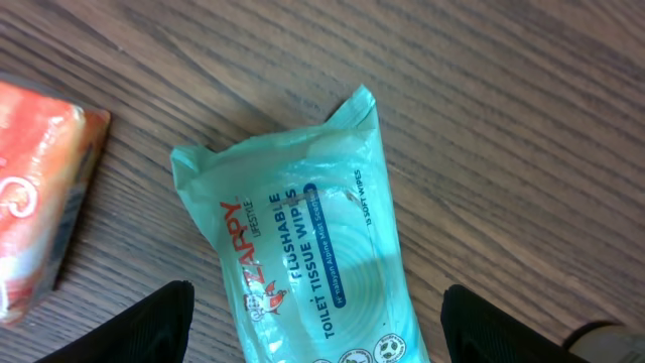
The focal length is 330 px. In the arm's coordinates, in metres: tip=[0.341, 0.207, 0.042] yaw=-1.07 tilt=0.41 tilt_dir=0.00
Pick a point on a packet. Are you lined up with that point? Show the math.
Packet: pixel (285, 196)
Going straight down, the gripper lands at: (305, 271)
Gap right in the image ≈ -0.008 m
Gap up in the image ≈ 0.027 m
Image right, in the arm's axes = (cos(yaw), sin(yaw)) = (cos(-1.07), sin(-1.07)) = (0.480, -0.877)
Image up, in the arm's axes = (-sin(yaw), cos(yaw)) = (0.877, 0.480)
Move = gap right · image right + gap up · image up = -0.008 · (0.480, -0.877) + 0.027 · (0.877, 0.480) = (0.020, 0.020) m
New position = tip + move = (0.341, 0.207) + (0.020, 0.020) = (0.361, 0.227) m
Distance to move = √(0.020² + 0.020²) = 0.028 m
Lined up (within 0.02 m)? 0.028 ≥ 0.02, so no
